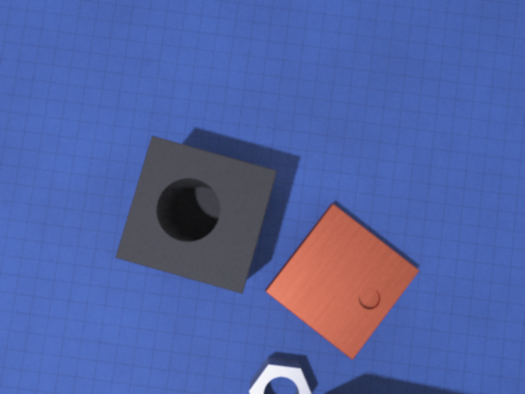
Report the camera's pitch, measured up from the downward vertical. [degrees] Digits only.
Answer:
4
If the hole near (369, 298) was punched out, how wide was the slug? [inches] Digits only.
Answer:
0.5
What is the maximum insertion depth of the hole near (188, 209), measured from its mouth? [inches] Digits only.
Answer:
2.0
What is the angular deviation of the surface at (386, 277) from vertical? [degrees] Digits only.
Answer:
90
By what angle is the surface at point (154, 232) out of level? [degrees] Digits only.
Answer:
0
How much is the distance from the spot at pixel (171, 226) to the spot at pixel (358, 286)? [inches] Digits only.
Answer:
4.5
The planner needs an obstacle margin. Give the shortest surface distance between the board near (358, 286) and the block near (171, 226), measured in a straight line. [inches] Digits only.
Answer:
0.5
